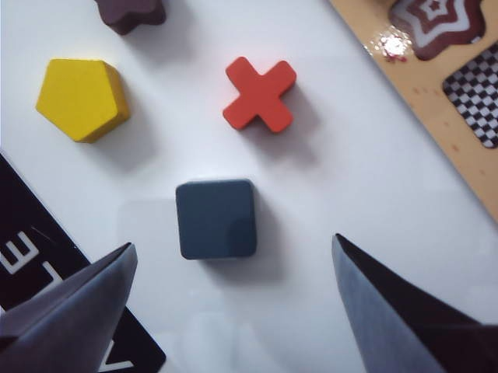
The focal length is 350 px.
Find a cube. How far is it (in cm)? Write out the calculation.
Position in the image: (217, 218)
Edges: (214, 180), (218, 259)
Span in pixels = √((218 - 214)² + (259 - 180)²) = 79 px
True span ≈ 3.4 cm
Depth = focal length × true span / span in pixels = 350 × 3.4 / 79 = 15.1 cm
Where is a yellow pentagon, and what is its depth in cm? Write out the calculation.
Position in the image: (81, 100)
Edges: (82, 59), (82, 142)
Span in pixels = 142 - 59 = 83 px
True span ≈ 3.4 cm
Depth = focal length × true span / span in pixels = 350 × 3.4 / 83 = 14.3 cm
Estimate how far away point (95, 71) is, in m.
0.147
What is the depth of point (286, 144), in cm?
15.8
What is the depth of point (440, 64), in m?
0.141
